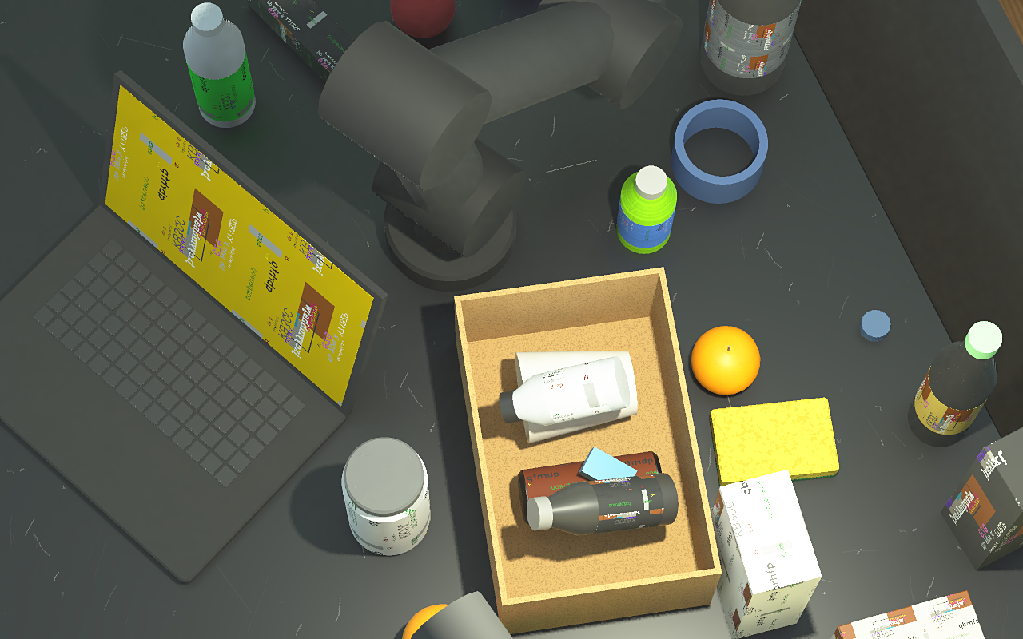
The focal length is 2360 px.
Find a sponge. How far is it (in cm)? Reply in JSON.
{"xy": [774, 441], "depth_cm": 226.4}
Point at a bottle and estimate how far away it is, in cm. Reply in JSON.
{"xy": [607, 506], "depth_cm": 213.7}
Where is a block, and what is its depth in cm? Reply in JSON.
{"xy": [604, 466], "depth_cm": 219.9}
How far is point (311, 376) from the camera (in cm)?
228.0
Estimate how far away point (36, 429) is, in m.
2.274
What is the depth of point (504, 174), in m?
2.207
